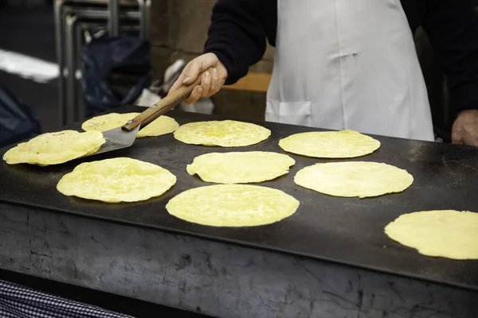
<question>Which of the cooked flatbread at (233, 205) or the metal spatula is the shorter distance from the camera? Use a full sentence.</question>
<answer>In the depth comparison of the cooked flatbread at (233, 205) and the metal spatula, the closer one is the cooked flatbread.</answer>
<question>Order the surface at (270, 222) and the spatula wooden handle by distance to the camera: which is closest? Use a full sentence.</question>
<answer>Between the surface at (270, 222) and the spatula wooden handle, the one more in the foreground is the surface at (270, 222).</answer>
<question>How far would I have to move to get from the spatula metal blade at (117, 139) to the cooked flatbread at (233, 205) in a straight line? Use a full sentence.</question>
<answer>The estimated distance from the cooked flatbread at (233, 205) to the spatula metal blade at (117, 139) is 0.36 metres.</answer>
<question>For this image, is the camera closer to the surface at (378, 202) or not, when compared with the spatula metal blade? (yes/no)</question>
<answer>Yes.</answer>
<question>What's the distance from my viewpoint to the surface at (77, 203)? Use a full sentence.</question>
<answer>From where the picture was taken, the surface at (77, 203) is about 1.44 metres away.</answer>
<question>At what distance from the camera does the surface at (344, 141) appear? Use a full sentence.</question>
<answer>Relative to the camera, the surface at (344, 141) sits at a depth of 1.77 metres.</answer>
<question>I want to know how far the spatula wooden handle at (162, 106) is from the metal spatula at (144, 120). Use a full sentence.</question>
<answer>Going straight from the spatula wooden handle at (162, 106) to the metal spatula at (144, 120) covers 0.05 metres.</answer>
